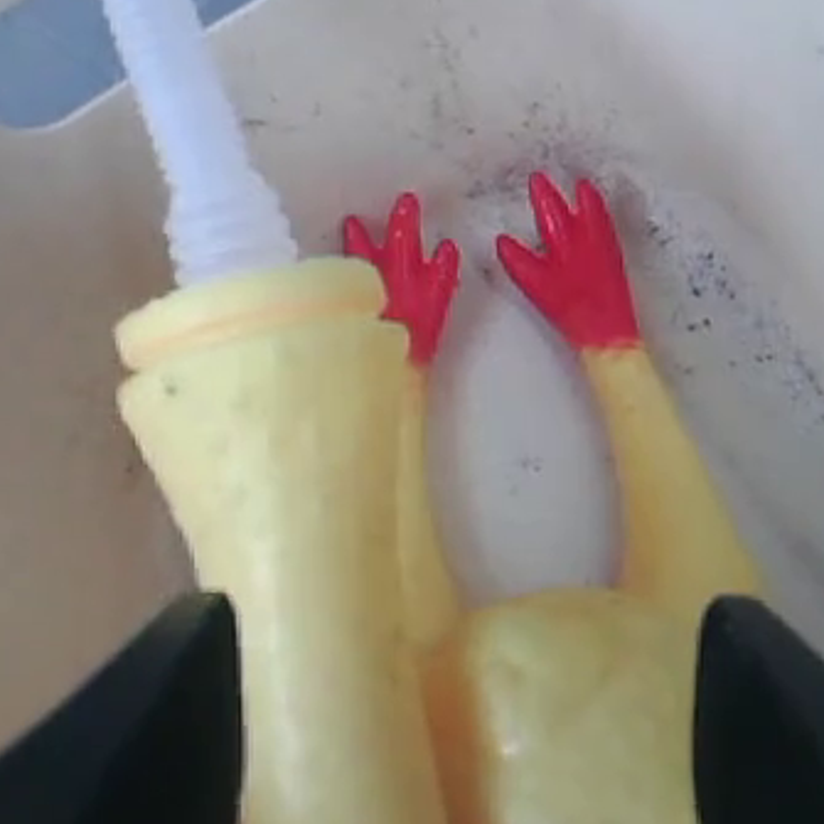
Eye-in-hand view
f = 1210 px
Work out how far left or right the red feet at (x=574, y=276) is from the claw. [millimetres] 23 mm to the right or so.
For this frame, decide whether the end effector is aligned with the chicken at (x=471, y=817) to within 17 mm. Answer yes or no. no
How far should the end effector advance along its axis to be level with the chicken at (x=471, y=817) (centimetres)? 2.5 cm more.
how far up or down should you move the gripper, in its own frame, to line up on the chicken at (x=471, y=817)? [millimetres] Shift 39 mm down.
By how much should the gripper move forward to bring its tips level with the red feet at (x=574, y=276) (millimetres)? Approx. 155 mm.
